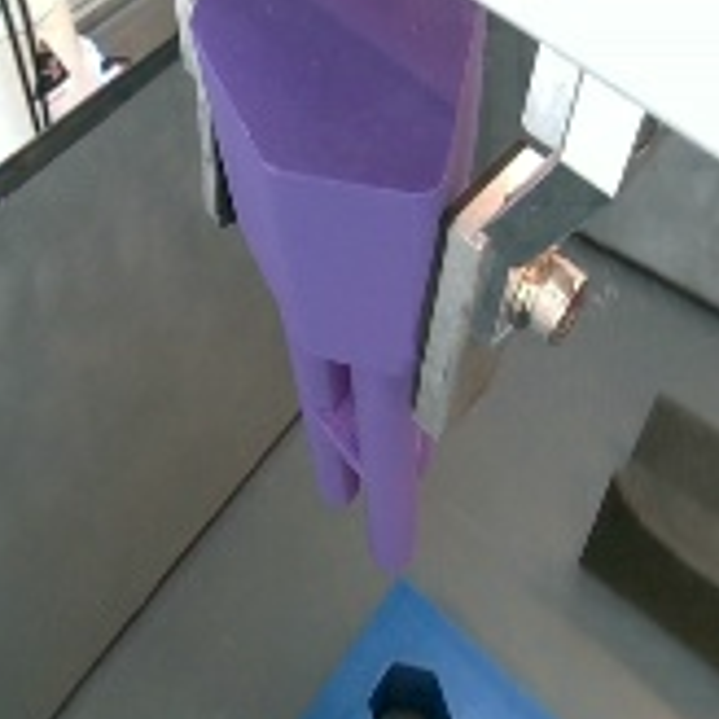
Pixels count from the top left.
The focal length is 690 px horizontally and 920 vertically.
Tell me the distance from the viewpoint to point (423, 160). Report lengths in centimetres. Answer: The camera is 11.9cm from point (423, 160).
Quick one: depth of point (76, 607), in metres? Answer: Maybe 0.413m.
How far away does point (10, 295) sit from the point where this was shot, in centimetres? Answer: 40.4cm from the camera.
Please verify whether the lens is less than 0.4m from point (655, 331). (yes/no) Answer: No.
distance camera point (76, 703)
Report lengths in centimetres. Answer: About 40.8cm.
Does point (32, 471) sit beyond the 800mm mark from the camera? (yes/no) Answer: No.
